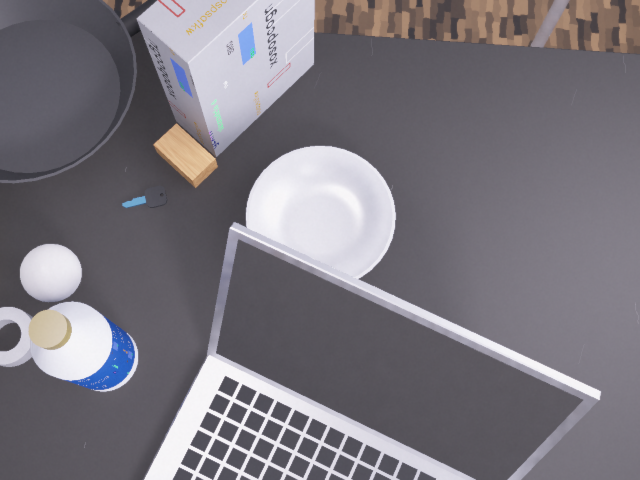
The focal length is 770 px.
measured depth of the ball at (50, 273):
732 mm
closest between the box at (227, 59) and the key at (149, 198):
the box
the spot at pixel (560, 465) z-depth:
743 mm
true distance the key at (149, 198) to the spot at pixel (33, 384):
220 mm
